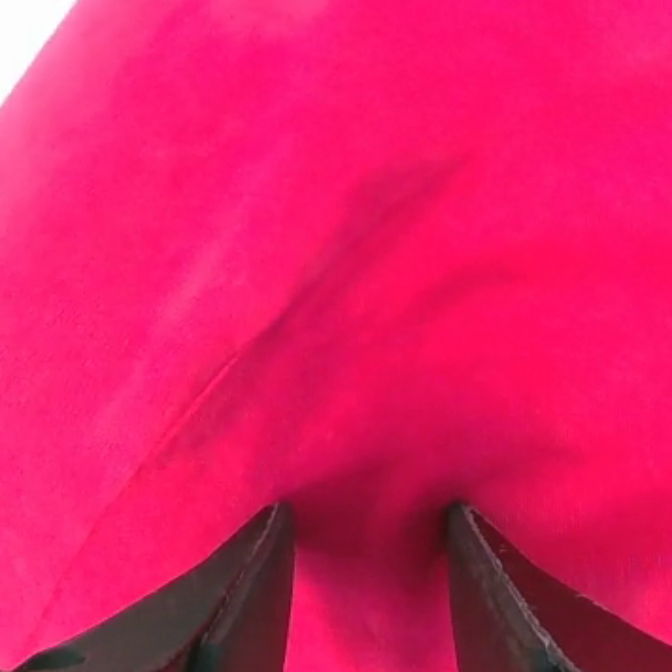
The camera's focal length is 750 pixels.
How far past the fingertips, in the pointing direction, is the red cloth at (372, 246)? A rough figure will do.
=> Looking down the gripper's axis, the fingertips are behind the red cloth at (372, 246) by 1 in.
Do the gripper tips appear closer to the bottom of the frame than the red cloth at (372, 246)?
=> Yes.
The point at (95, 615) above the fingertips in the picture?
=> No.
